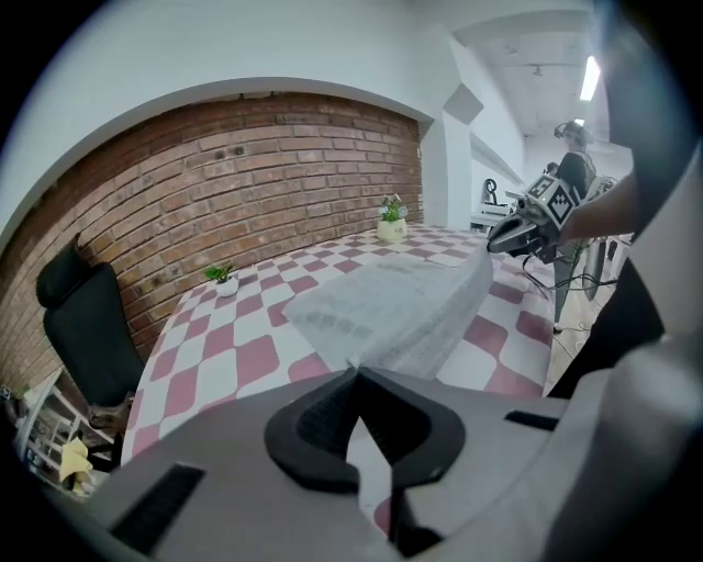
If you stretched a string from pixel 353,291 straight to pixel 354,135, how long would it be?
About 818 millimetres
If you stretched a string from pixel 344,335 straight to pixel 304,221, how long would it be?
About 616 millimetres
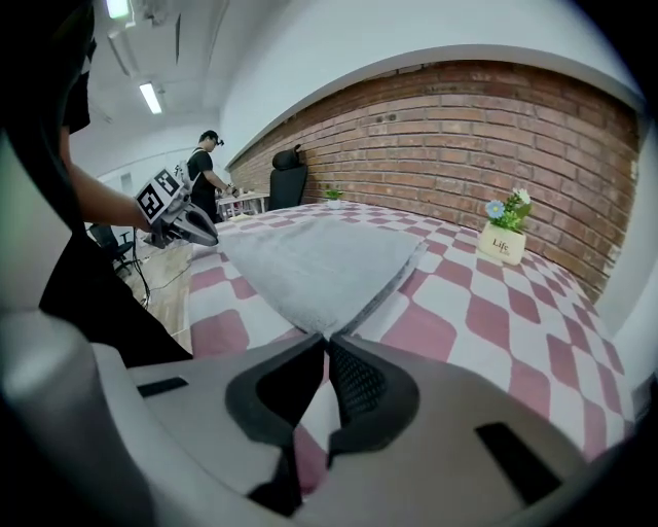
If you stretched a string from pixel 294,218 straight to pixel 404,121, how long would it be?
About 655 millimetres
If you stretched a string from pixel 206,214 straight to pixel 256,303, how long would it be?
About 296 millimetres
